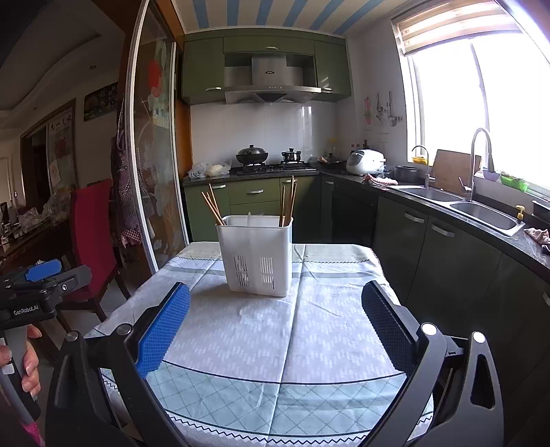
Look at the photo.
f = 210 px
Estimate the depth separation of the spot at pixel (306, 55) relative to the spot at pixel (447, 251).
101.6 cm.
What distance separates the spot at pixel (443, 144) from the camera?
111.6 cm.
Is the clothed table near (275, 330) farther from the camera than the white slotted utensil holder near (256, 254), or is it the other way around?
The white slotted utensil holder.
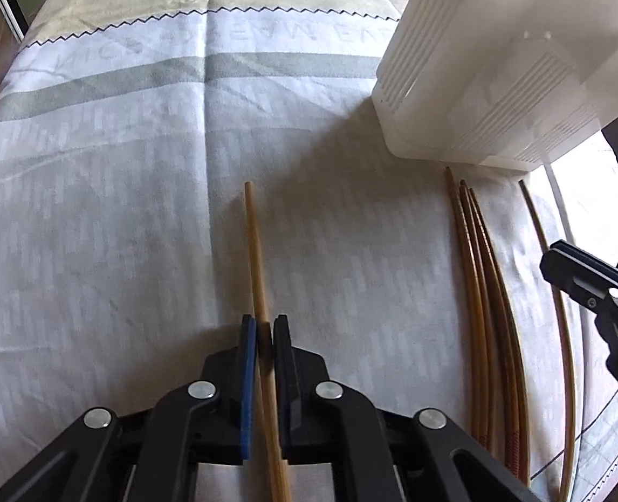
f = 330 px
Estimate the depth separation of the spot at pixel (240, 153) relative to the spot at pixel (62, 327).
4.0 cm.
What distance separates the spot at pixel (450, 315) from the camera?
15.3 cm.
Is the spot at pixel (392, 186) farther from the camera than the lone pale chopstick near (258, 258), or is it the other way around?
The spot at pixel (392, 186).
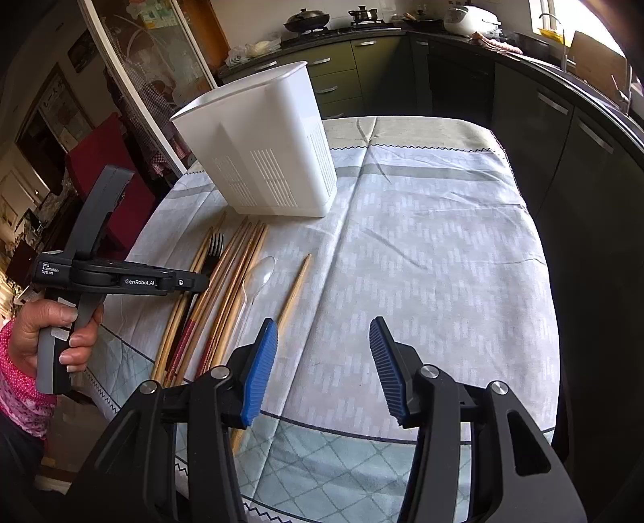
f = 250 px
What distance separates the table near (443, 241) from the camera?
21.4 cm.
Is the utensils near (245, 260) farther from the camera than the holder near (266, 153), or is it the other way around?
The utensils.
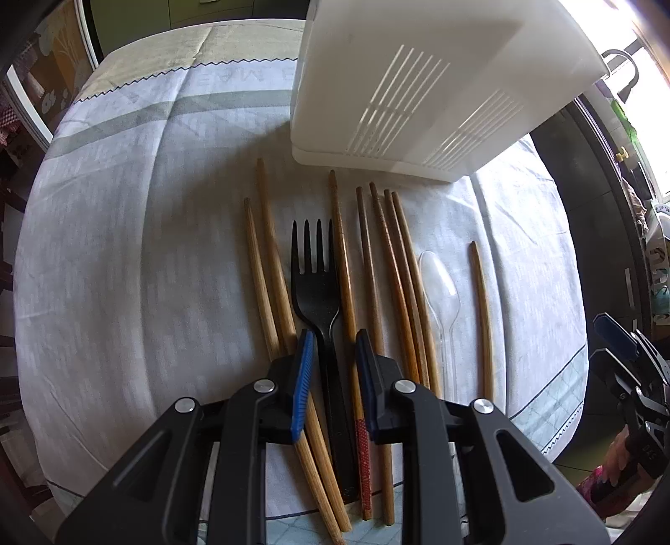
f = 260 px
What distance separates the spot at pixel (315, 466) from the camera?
11.4 cm.
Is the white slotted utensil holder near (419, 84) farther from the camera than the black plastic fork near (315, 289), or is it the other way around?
The black plastic fork.
